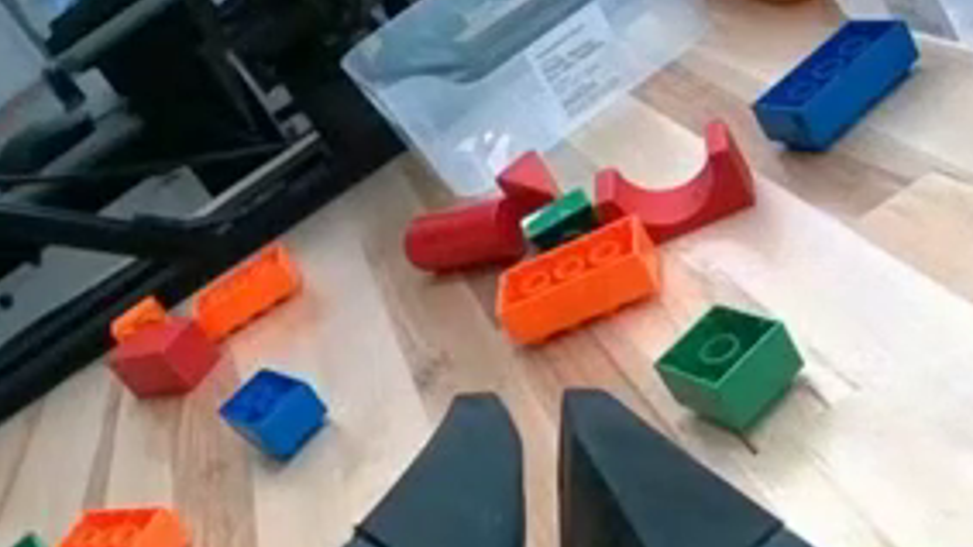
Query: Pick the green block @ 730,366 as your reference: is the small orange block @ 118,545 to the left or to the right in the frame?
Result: left
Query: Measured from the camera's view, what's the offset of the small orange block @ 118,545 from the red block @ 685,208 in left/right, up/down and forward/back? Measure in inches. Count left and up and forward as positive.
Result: [9.1, -5.5, 0.3]
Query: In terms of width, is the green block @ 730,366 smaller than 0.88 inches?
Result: nope
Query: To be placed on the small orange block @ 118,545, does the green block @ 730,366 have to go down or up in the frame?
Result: down
